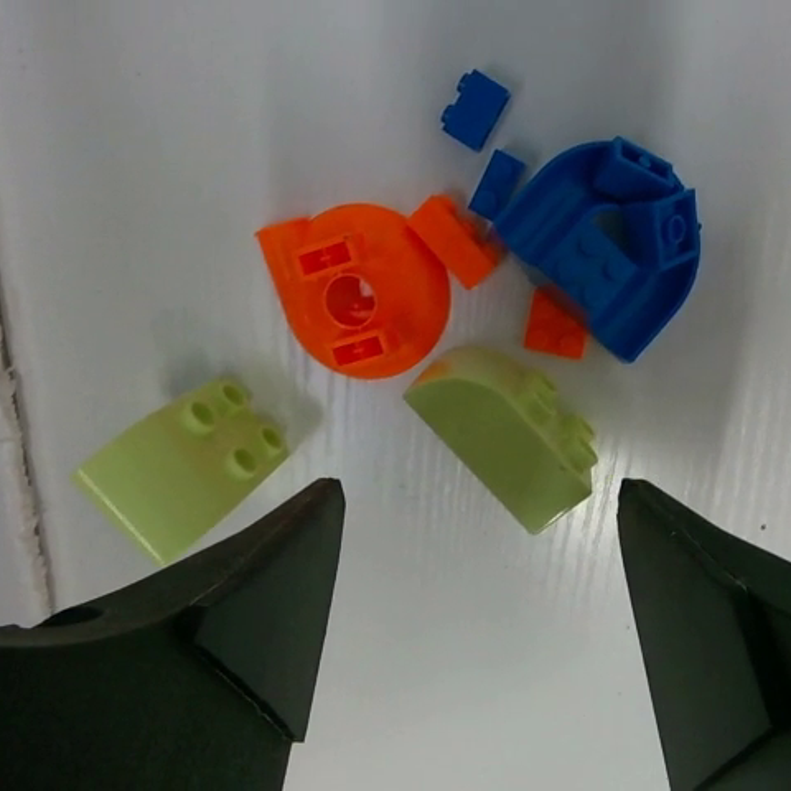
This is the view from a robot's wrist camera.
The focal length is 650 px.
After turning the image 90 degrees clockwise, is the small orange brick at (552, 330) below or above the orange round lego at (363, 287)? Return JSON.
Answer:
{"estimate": "below"}
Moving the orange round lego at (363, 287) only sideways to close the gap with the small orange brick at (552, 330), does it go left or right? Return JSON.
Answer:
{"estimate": "right"}
